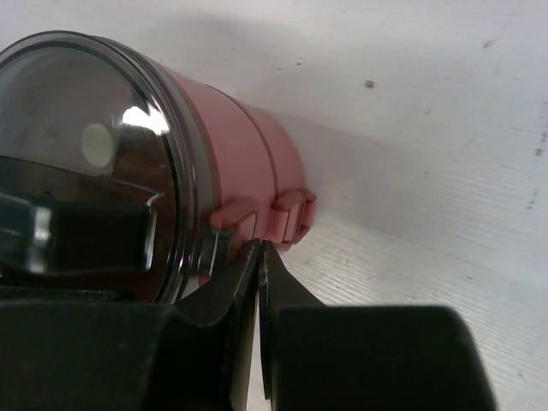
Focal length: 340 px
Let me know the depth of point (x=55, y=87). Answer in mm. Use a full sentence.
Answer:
Point (x=55, y=87) lies at roughly 137mm from the camera.
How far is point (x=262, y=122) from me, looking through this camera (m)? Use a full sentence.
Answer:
From the viewpoint of this photo, point (x=262, y=122) is 0.214m away.
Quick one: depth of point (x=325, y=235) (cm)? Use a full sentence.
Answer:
The range from the camera to point (x=325, y=235) is 25.6cm.
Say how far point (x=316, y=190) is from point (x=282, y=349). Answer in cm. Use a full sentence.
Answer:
Point (x=316, y=190) and point (x=282, y=349) are 22.7cm apart.
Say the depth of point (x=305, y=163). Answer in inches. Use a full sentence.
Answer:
Point (x=305, y=163) is at a depth of 10.1in.
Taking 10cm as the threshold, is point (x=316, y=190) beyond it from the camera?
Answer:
yes
